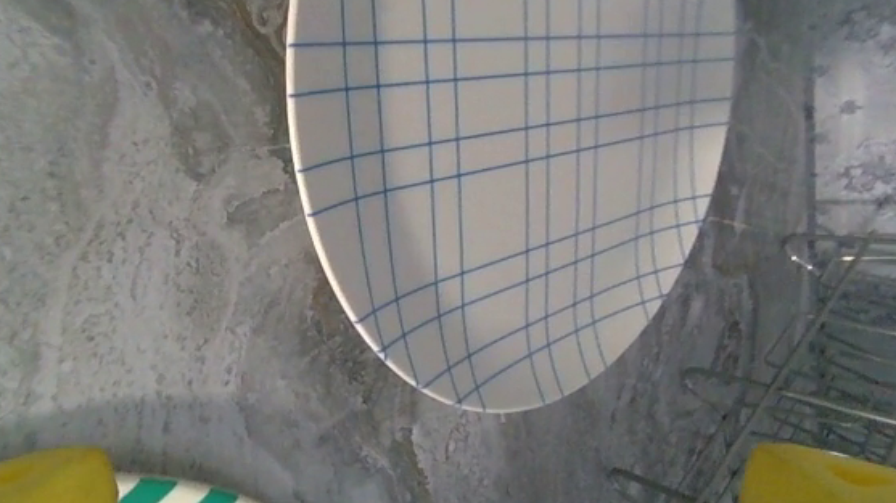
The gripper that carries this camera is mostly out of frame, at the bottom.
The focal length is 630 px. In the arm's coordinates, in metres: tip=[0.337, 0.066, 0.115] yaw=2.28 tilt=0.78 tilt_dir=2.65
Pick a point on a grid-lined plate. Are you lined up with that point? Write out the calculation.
Grid-lined plate: at (515, 114)
Spot straight below the gripper: (171, 323)
Error right in the picture ≈ 0.132 m
Error up in the picture ≈ 0.054 m
Picture right, in the arm's axes = (cos(yaw), sin(yaw)) = (cos(2.28), sin(2.28)) = (-0.651, 0.759)
Picture up, in the arm's axes = (-sin(yaw), cos(yaw)) = (-0.759, -0.651)
Move = error right × picture right + error up × picture up = 0.132 × (-0.651, 0.759) + 0.054 × (-0.759, -0.651) = (-0.127, 0.065) m
New position = tip + move = (0.337, 0.066) + (-0.127, 0.065) = (0.210, 0.131) m
Length of the move = √((-0.127)² + 0.065²) = 0.143 m
Lined up (within 0.02 m)? 0.143 ≥ 0.02, so no
